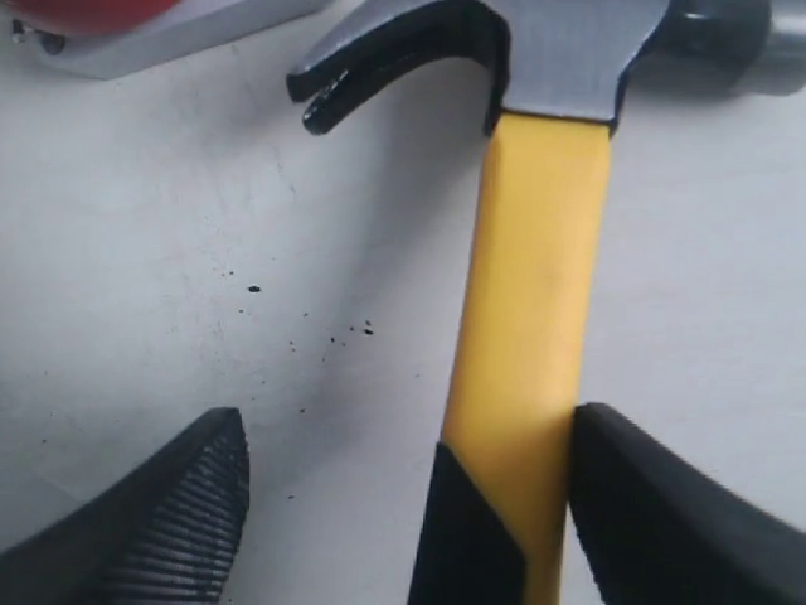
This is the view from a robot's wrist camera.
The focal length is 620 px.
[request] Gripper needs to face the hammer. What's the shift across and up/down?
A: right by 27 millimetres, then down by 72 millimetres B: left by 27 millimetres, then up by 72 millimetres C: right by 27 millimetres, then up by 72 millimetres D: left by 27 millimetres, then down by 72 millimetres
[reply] C
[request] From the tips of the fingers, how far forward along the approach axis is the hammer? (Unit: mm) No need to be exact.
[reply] 16 millimetres.
